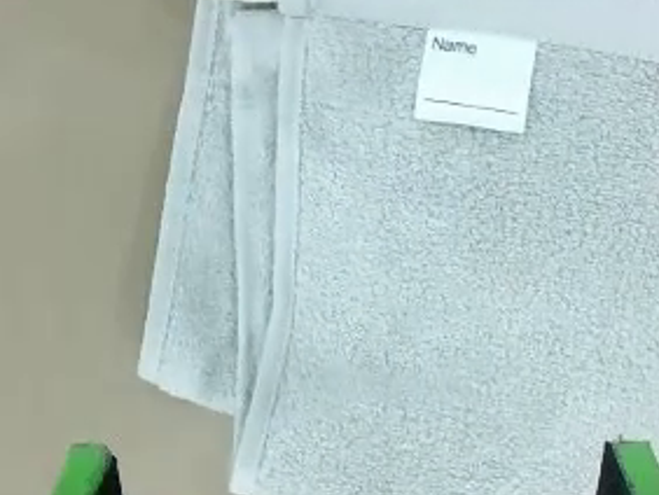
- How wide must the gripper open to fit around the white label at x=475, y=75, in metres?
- Somewhere near 0.031 m.
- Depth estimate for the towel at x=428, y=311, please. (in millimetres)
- I'd estimate 260 mm.
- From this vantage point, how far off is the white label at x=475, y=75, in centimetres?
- About 23.5 cm from the camera.
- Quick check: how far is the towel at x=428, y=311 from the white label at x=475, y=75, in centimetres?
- About 7.4 cm.
